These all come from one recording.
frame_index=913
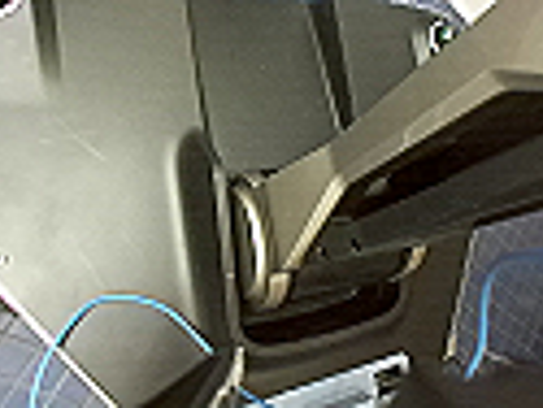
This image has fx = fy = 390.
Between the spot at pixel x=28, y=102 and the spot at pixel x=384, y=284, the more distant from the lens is the spot at pixel x=384, y=284.
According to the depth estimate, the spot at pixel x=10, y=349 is 577 millimeters from the camera.
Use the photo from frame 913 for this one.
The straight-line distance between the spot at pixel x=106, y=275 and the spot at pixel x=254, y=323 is 159 millimeters.
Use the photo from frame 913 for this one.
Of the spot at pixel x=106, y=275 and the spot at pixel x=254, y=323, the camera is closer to the spot at pixel x=106, y=275.
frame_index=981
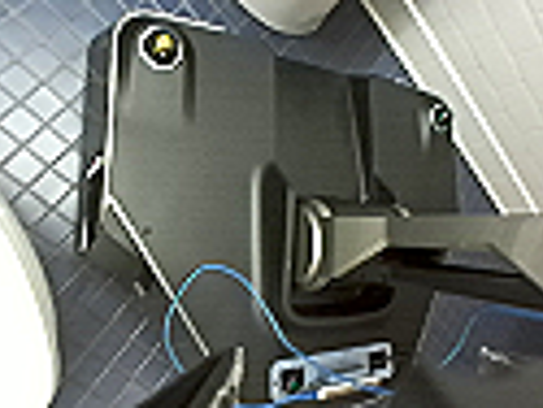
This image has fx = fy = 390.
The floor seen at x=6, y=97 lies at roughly 682 millimeters from the camera.
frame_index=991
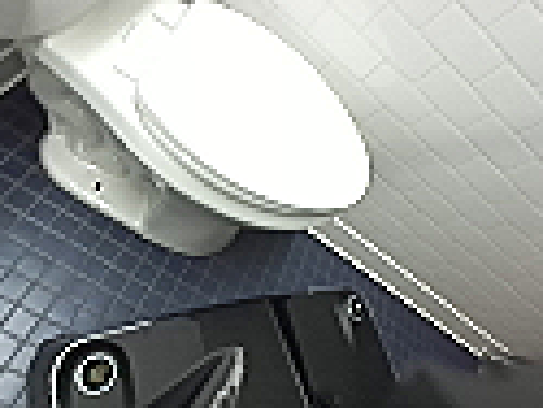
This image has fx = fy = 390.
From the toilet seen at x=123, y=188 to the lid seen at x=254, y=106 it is 472 millimeters.
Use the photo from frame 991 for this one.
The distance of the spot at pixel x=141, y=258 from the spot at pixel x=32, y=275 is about 228 millimeters.
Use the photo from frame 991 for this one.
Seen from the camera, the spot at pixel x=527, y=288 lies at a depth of 1162 millimeters.
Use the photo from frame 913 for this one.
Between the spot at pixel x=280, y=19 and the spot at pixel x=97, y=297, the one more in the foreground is the spot at pixel x=97, y=297.
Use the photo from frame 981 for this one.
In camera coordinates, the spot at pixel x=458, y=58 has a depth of 1048 millimeters.
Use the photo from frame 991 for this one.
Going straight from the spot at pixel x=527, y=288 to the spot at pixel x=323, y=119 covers 904 millimeters.
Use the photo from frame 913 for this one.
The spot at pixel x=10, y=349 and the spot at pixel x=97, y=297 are 359 millimeters apart.
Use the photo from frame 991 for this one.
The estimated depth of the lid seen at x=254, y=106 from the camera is 681 millimeters.
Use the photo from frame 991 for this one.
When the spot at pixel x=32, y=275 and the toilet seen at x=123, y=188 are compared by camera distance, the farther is the toilet seen at x=123, y=188.
